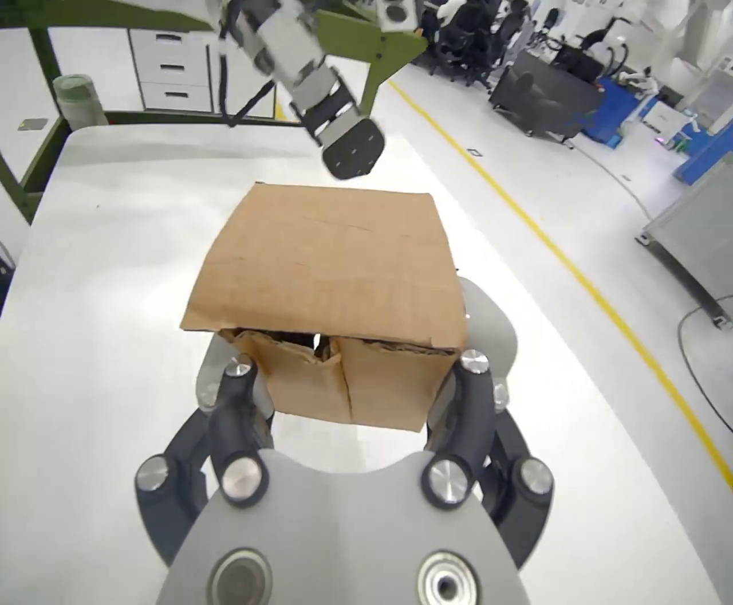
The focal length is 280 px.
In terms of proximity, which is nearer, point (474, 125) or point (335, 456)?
point (335, 456)

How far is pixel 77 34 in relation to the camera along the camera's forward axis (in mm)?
2247

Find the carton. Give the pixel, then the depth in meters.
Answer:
(326,263), 0.089 meters

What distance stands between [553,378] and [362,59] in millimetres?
575

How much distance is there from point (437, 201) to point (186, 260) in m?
0.392

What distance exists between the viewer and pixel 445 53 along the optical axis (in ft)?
11.596

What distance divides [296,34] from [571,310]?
1829 mm

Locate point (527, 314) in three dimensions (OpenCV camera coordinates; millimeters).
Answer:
(238, 31, 359)

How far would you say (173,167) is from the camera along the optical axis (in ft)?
1.256

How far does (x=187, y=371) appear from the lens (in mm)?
237

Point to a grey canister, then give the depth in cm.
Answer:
(77,99), 52.1 cm

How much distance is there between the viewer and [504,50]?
347.9 centimetres

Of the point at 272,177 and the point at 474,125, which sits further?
the point at 474,125

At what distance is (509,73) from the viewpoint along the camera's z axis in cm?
318.2

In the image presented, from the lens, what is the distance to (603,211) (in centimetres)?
244.8

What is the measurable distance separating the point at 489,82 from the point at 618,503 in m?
5.390

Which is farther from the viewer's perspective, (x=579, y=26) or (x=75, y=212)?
(x=579, y=26)

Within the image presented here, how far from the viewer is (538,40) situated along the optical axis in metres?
3.097

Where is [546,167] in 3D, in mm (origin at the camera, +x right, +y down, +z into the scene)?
(2086, -1341, 2763)
